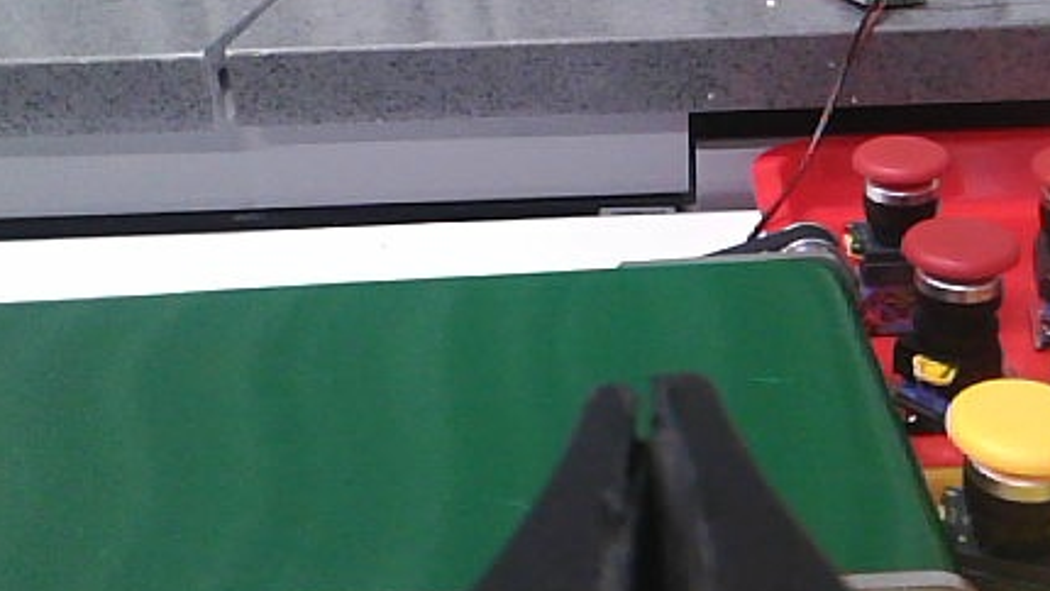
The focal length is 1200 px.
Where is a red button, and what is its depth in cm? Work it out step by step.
Pixel: (951, 247)
Endpoints: (904, 250), (1017, 250)
Size in the image = 1017 - 904 = 113 px
Actual size ~ 3.6 cm
Distance = focal length * actual size / size in the image = 1200 * 3.6 / 113 = 38.2 cm
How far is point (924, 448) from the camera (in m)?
0.374
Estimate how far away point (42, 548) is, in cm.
29.5
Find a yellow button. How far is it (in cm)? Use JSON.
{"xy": [1021, 428], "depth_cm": 30.8}
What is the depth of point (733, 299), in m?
0.388
